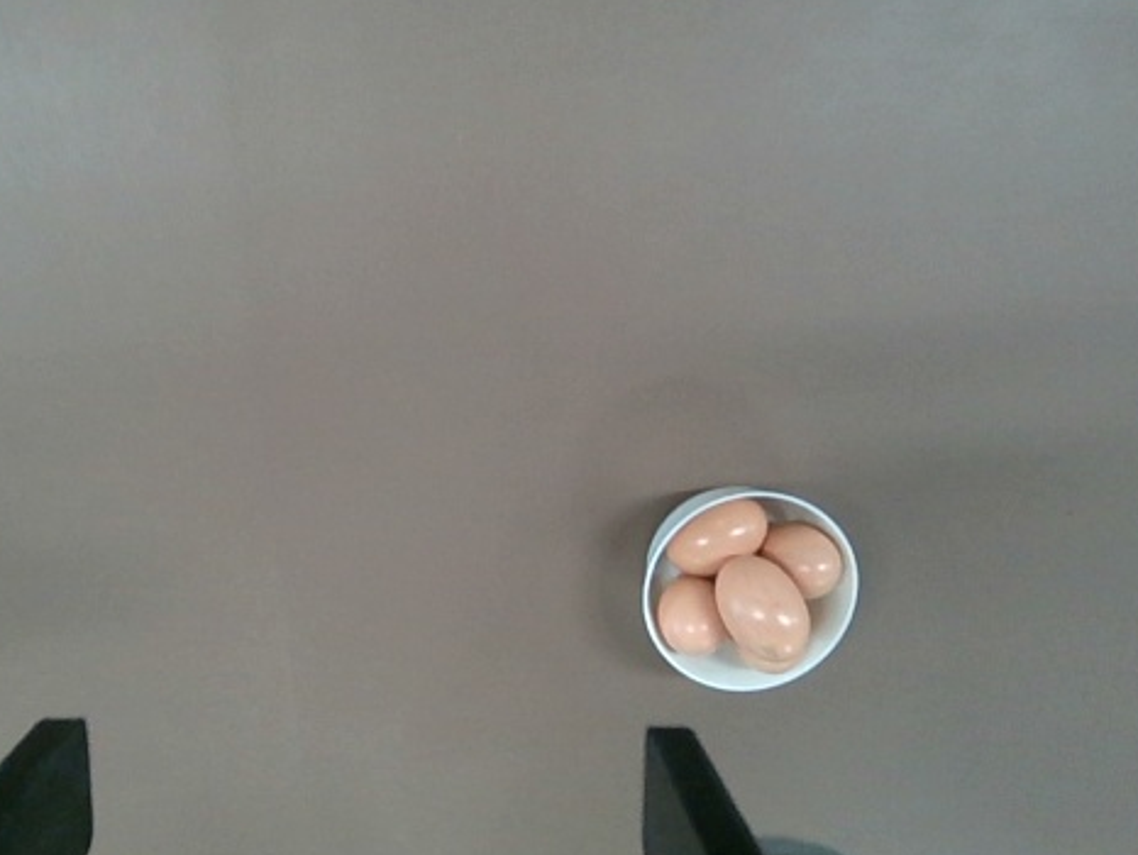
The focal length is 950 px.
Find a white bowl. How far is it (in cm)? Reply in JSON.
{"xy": [716, 668], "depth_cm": 53.0}
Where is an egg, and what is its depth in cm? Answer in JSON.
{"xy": [721, 533], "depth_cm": 51.3}
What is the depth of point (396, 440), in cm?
54.4
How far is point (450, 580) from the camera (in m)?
0.56
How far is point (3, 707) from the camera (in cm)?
58.4
